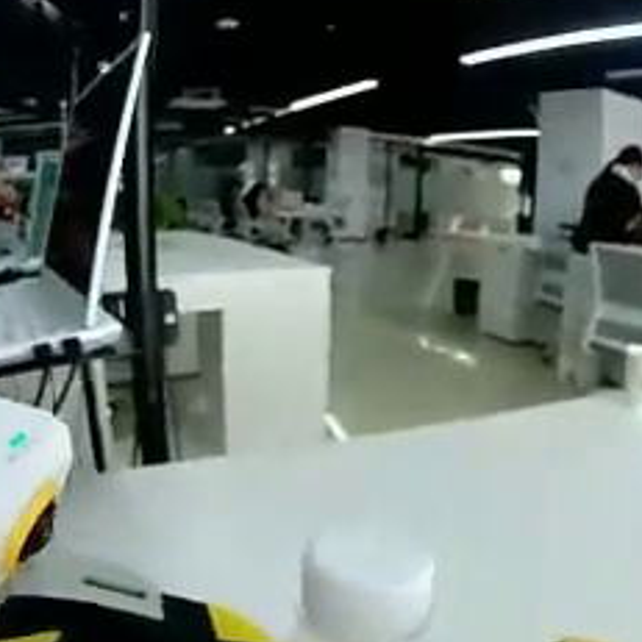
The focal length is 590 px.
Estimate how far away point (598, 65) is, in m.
4.296
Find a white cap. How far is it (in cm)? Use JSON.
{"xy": [365, 576], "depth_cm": 12.9}
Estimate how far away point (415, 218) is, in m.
4.925
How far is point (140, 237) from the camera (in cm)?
59.0
